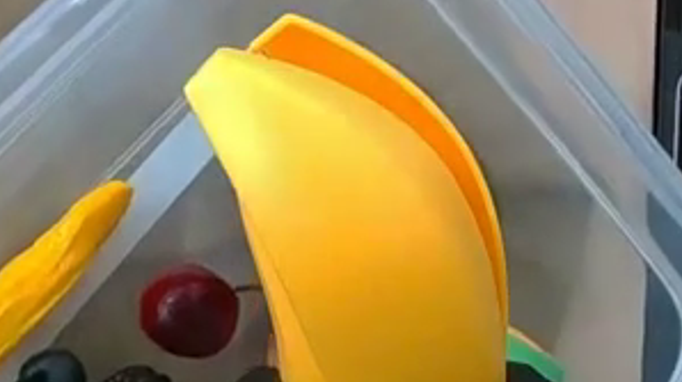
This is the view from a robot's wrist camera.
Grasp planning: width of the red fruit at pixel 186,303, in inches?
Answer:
Approx. 0.9 in
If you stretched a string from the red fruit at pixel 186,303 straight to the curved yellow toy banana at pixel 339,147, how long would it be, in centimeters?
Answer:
Approx. 10.1 cm
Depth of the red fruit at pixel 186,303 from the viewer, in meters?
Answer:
Approx. 0.180 m
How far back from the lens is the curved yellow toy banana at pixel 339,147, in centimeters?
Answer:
Approx. 8.9 cm
